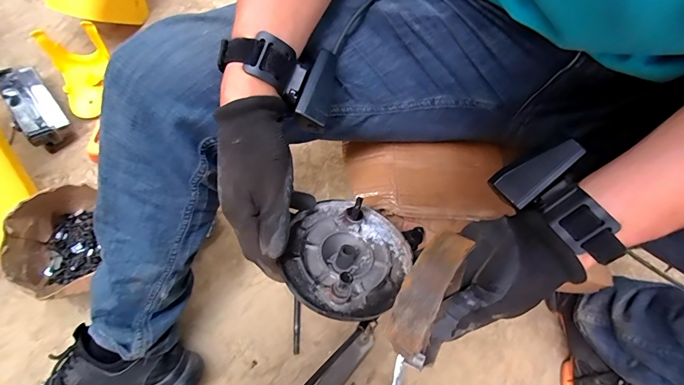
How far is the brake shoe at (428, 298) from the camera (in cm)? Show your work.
Edges: (459, 233), (394, 351)
Real size parallel to the image plane ≈ 8.9 cm
Size in pixels = √((459 − 394)² + (351 − 233)²) = 135 px
Focal length ≈ 350 px
Depth = focal length × real size ÷ size in pixels = 350 × 8.9 ÷ 135 = 23.1 cm
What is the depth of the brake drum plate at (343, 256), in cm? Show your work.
Edges: (280, 258), (413, 258)
Real size parallel to the image plane ≈ 12.9 cm
Size in pixels = 413 − 280 = 133 px
Depth = focal length × real size ÷ size in pixels = 350 × 12.9 ÷ 133 = 33.9 cm
